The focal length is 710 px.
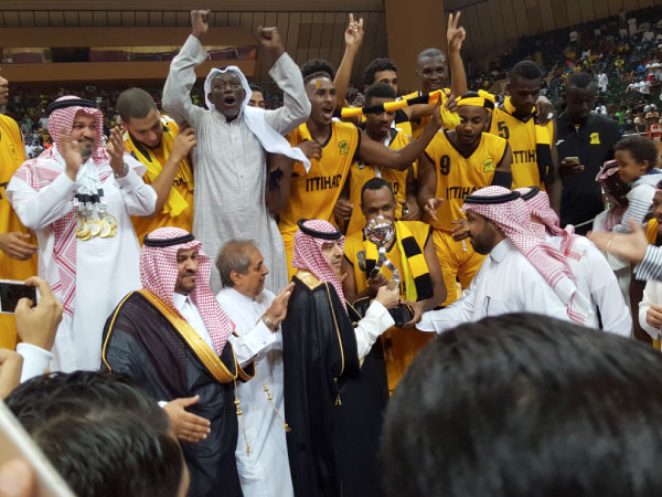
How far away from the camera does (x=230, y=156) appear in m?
4.18

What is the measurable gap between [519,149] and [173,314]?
10.5ft

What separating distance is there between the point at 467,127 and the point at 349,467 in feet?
8.23

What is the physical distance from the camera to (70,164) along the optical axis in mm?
3457

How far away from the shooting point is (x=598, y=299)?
3676mm

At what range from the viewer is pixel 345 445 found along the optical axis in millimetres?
3457

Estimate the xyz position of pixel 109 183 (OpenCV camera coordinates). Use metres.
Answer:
(-1.20, -0.35, 3.84)

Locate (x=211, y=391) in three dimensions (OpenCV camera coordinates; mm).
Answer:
(-537, 641, 3182)

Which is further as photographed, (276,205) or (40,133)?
(40,133)

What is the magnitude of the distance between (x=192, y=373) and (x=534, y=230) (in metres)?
1.83

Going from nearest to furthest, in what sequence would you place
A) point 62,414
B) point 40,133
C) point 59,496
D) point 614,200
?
1. point 59,496
2. point 62,414
3. point 614,200
4. point 40,133

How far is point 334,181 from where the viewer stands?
4.61 meters

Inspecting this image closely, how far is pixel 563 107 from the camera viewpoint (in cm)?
658

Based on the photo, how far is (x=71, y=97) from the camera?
386 cm

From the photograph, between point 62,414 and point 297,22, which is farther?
point 297,22

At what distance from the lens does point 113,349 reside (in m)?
3.07

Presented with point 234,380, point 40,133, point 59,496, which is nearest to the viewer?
point 59,496

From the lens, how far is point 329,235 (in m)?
3.69

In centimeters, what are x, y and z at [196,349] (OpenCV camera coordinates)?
(-59, 45, 315)

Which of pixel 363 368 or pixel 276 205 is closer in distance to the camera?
pixel 363 368

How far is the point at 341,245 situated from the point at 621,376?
316 centimetres

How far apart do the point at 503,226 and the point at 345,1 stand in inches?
710

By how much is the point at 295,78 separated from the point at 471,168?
58.5 inches
